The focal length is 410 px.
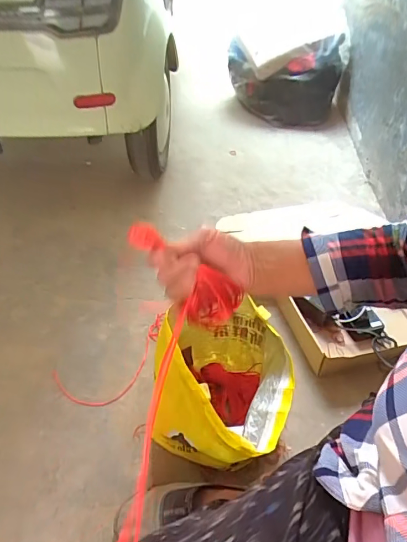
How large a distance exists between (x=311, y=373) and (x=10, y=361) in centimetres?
63.2

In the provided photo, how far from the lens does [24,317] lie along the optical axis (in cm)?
94.5

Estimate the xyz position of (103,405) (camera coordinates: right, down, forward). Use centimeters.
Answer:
(-19.5, 26.4, 81.1)

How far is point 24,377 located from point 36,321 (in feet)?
0.468

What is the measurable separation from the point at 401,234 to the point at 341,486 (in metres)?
0.269

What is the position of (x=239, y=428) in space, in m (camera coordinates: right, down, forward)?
(0.058, 0.255, 0.670)

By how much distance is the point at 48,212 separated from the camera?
1193mm

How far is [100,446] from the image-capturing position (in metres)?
0.754

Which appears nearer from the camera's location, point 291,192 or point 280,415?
point 280,415

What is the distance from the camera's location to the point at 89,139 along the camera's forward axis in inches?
44.39

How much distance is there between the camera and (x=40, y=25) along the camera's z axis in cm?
95.0

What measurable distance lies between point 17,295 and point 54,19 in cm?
63.5

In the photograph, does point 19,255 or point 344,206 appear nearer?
point 19,255

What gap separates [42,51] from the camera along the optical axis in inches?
42.44

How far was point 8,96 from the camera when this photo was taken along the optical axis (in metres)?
0.986

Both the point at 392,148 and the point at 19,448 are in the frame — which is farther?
the point at 392,148

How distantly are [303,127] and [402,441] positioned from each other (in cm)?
147.0

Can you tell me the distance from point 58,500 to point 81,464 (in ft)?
0.211

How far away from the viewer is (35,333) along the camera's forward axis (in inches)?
36.32

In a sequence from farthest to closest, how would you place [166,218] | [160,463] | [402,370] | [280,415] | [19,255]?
[166,218], [19,255], [160,463], [280,415], [402,370]

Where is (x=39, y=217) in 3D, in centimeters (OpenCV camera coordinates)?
(-46.1, -15.0, 116.5)

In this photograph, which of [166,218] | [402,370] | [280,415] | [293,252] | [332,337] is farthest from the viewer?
[166,218]

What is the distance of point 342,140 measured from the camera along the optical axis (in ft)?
4.860
